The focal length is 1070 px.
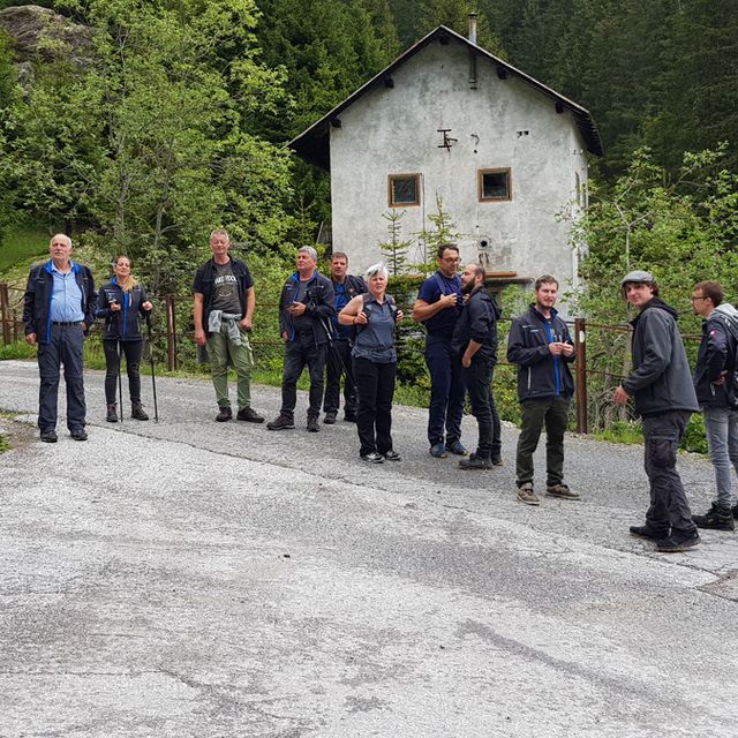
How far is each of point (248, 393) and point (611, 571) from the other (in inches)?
239

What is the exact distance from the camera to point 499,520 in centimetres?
786

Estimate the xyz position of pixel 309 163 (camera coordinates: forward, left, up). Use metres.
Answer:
(35.59, 1.98, 6.87)

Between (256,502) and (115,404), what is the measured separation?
414cm

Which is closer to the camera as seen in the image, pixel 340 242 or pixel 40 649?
pixel 40 649

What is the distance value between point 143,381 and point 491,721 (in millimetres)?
12654

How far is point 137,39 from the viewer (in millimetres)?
22781

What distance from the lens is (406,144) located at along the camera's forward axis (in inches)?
1222

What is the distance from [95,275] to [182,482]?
16020 millimetres

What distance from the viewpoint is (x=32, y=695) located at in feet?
14.5

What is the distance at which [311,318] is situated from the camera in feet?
36.9

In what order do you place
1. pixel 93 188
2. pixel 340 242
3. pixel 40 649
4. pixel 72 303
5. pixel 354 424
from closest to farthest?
1. pixel 40 649
2. pixel 72 303
3. pixel 354 424
4. pixel 93 188
5. pixel 340 242

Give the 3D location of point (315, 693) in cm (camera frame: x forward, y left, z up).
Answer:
(455, 23, -138)

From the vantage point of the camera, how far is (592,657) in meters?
5.14

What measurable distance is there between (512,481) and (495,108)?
22756 millimetres

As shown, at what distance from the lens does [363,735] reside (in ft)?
13.6

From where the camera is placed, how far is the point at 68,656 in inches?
192

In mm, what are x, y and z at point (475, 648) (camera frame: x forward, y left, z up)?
(5195, -519, -1362)

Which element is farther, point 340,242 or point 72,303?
point 340,242

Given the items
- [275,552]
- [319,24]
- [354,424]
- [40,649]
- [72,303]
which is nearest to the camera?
[40,649]

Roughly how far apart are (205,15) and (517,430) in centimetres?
1420

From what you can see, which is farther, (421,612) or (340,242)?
(340,242)

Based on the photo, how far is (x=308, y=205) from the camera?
37.2 m
